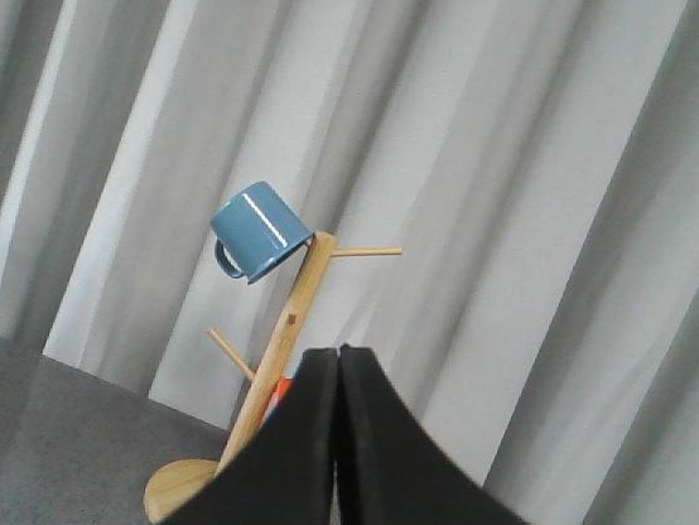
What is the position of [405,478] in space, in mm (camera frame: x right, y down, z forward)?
(6, 25, 72)

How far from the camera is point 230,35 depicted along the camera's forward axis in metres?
0.679

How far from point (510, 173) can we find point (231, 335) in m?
0.372

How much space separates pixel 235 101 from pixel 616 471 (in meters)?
0.640

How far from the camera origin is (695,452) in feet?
2.392

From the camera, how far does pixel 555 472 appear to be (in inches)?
29.09

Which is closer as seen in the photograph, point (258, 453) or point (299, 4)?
point (258, 453)

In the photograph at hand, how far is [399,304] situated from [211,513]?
66.0 centimetres

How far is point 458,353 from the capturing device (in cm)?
72.9

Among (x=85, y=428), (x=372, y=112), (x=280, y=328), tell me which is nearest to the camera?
(x=280, y=328)

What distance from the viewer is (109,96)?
715 millimetres

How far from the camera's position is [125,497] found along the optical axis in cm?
57.1

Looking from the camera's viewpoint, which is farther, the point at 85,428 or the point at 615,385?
the point at 615,385

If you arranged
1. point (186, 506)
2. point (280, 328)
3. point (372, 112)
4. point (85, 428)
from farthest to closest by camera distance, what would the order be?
point (372, 112) → point (85, 428) → point (280, 328) → point (186, 506)

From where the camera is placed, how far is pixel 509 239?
69.8 centimetres

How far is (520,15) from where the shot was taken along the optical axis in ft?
2.156

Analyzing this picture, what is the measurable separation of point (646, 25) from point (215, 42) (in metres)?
0.452

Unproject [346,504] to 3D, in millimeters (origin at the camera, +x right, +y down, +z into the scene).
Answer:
(-1, 36, 95)

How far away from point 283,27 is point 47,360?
472mm

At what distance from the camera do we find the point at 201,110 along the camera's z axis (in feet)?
2.273

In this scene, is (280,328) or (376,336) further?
(376,336)

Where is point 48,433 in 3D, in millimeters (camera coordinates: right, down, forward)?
(-292, 166, 609)

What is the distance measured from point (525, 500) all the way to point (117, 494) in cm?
46.3
